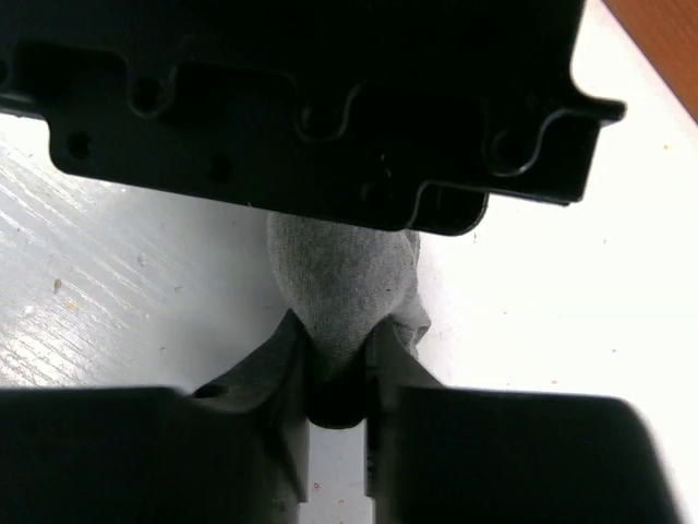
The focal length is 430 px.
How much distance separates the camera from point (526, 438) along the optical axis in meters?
0.031

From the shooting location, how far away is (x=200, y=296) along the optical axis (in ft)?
0.461

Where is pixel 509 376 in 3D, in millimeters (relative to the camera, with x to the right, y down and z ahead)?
(66, 50, 185)

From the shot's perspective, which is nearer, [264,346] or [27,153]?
[264,346]

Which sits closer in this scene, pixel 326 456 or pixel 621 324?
pixel 326 456

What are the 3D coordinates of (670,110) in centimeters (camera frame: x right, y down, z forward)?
(17.5, -8.3, 23.7)

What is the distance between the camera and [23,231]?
12.3 centimetres

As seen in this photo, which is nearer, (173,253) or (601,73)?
(173,253)

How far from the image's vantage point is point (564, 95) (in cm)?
4.2

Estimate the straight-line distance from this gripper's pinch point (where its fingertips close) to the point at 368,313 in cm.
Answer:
3.7

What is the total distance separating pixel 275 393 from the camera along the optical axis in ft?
0.239

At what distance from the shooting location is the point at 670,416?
222 millimetres

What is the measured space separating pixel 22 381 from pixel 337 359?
0.301 ft

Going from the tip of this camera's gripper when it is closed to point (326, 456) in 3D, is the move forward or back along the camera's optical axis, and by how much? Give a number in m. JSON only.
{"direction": "back", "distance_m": 0.036}

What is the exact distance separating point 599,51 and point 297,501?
0.248m

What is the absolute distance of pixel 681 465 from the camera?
8.76 inches

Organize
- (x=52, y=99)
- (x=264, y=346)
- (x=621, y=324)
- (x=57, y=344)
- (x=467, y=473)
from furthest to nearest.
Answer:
(x=621, y=324) → (x=57, y=344) → (x=264, y=346) → (x=52, y=99) → (x=467, y=473)

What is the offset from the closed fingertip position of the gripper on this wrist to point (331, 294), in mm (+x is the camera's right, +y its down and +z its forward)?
(-2, -10, -39)

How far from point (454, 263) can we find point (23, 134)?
0.153 meters

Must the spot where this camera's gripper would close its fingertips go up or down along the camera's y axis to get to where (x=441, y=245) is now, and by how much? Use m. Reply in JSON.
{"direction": "up", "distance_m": 0.025}

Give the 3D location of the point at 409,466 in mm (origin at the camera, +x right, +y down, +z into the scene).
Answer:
(4, 15, 31)

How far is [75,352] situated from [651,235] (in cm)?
26.2

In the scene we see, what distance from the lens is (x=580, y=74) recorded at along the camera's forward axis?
0.212 m

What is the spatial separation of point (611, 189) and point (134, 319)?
0.221m

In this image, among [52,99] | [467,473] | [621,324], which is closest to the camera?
[467,473]

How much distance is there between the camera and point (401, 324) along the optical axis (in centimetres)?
14.1

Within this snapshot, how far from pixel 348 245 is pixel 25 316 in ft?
0.317
